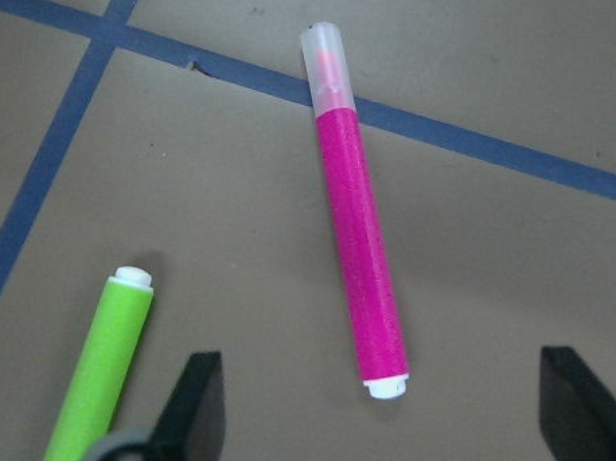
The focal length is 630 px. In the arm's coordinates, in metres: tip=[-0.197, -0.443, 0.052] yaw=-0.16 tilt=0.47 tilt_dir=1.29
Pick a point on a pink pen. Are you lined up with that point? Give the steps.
Pink pen: at (378, 338)
Spot straight below the gripper: (362, 375)
Error right in the picture: about 0.005 m
Error up in the picture: about 0.011 m
Picture right, in the arm's axes = (cos(yaw), sin(yaw)) = (cos(-0.16), sin(-0.16)) = (0.987, -0.159)
Picture up, in the arm's axes = (-sin(yaw), cos(yaw)) = (0.159, 0.987)
Move = error right * picture right + error up * picture up = 0.005 * (0.987, -0.159) + 0.011 * (0.159, 0.987) = (0.007, 0.010) m
Goal = tip + move = (-0.197, -0.443) + (0.007, 0.010) = (-0.190, -0.433) m
Distance to move = sqrt(0.007^2 + 0.010^2) = 0.012 m
Lined up (within 0.02 m)? 0.012 < 0.02, so yes
